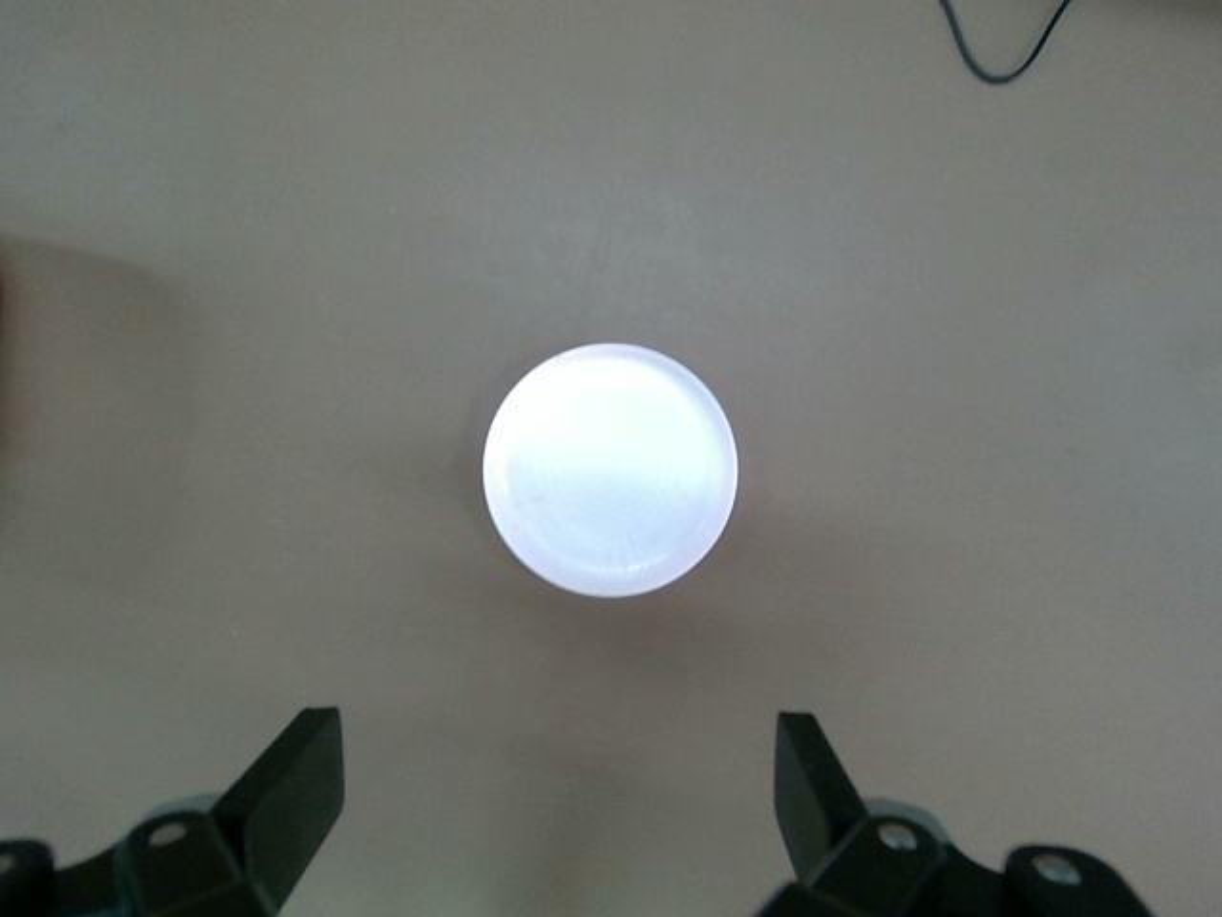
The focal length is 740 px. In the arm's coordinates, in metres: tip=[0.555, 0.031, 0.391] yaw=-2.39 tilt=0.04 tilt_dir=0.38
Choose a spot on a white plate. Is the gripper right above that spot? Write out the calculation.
White plate: pixel (608, 453)
Spot straight below the gripper: (613, 487)
Gap right in the picture ≈ -0.004 m
Gap up in the picture ≈ 0.025 m
Picture right, in the arm's axes = (cos(yaw), sin(yaw)) = (cos(-2.39), sin(-2.39)) = (-0.731, -0.683)
Picture up, in the arm's axes = (-sin(yaw), cos(yaw)) = (0.683, -0.731)
Move = gap right * picture right + gap up * picture up = -0.004 * (-0.731, -0.683) + 0.025 * (0.683, -0.731) = (0.020, -0.016) m
New position = tip + move = (0.555, 0.031) + (0.020, -0.016) = (0.575, 0.015) m
Length of the move = sqrt(0.020^2 + (-0.016)^2) = 0.026 m
Lined up (within 0.02 m)? 0.026 >= 0.02, so no
